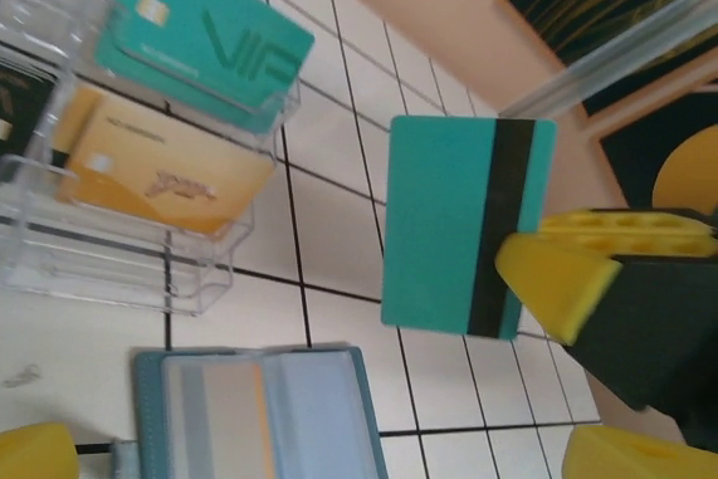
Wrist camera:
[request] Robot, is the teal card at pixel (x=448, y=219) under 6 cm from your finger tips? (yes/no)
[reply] No.
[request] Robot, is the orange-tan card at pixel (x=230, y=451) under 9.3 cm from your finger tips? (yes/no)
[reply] No.
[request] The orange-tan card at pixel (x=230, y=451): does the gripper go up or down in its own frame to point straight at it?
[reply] Down.
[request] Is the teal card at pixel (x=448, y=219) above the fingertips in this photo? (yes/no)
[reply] Yes.
